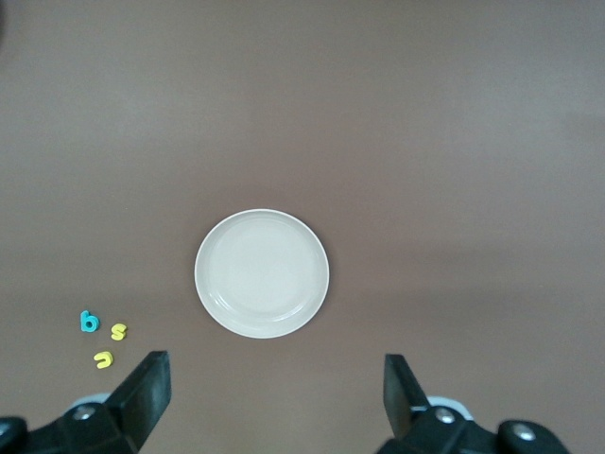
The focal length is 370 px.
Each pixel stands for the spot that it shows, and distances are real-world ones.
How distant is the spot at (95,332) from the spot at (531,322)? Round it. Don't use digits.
Seventy centimetres
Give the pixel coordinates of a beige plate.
(263,274)
